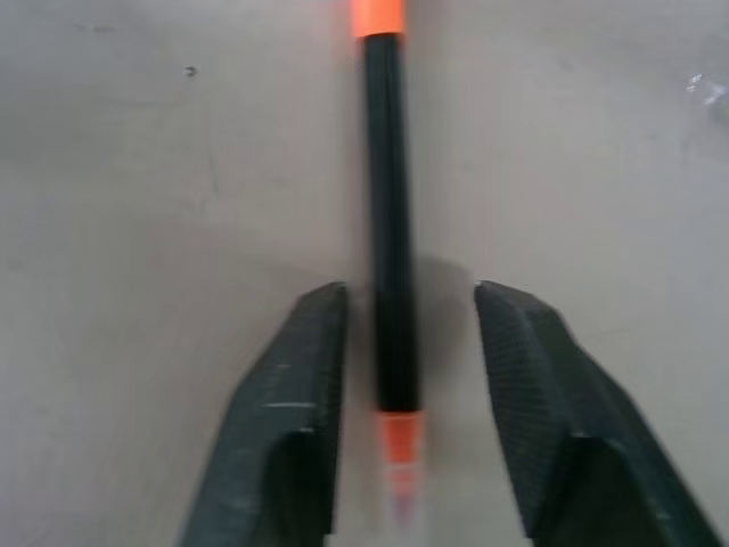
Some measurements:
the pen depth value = 9.7 centimetres
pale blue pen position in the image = Can't see any pale blue pen
